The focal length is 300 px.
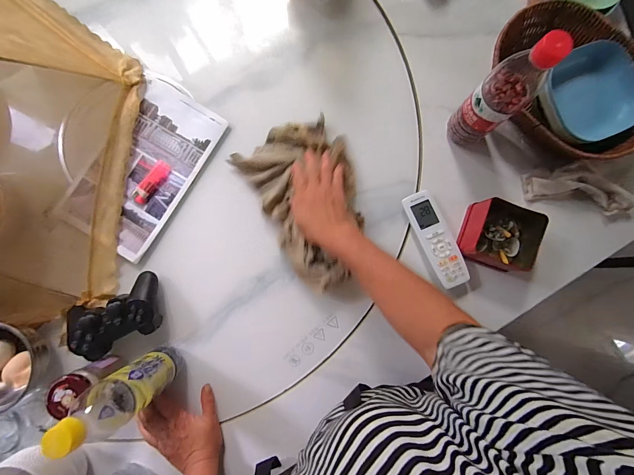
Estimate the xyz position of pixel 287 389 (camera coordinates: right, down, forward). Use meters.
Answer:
(-0.048, 0.246, 0.478)

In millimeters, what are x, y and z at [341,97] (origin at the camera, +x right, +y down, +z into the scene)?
(43, -241, 510)

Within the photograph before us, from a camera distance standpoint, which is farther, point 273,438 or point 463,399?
point 273,438

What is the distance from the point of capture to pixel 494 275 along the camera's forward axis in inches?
19.29

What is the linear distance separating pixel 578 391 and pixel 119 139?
65.8cm

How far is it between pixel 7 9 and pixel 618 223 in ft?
3.629

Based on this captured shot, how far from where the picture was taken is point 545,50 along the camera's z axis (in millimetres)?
323

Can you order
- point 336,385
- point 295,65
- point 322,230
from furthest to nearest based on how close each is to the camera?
1. point 295,65
2. point 336,385
3. point 322,230

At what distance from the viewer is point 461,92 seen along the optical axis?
535mm

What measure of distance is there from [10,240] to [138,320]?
0.793 feet

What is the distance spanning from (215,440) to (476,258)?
19.66 inches

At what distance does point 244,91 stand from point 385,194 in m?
0.308

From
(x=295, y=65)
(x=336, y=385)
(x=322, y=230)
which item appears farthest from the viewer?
(x=295, y=65)

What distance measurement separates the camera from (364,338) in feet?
1.588

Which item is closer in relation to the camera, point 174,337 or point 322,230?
point 322,230

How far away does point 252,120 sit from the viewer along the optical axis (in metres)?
0.521

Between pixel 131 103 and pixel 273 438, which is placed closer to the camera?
pixel 273 438

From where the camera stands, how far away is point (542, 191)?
19.72 inches

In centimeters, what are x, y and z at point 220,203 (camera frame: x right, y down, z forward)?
(-16.5, -5.8, 50.4)

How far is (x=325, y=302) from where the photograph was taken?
0.493m

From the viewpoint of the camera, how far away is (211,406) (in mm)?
468

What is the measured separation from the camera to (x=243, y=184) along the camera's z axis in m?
0.507

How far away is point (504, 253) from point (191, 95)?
59.7cm
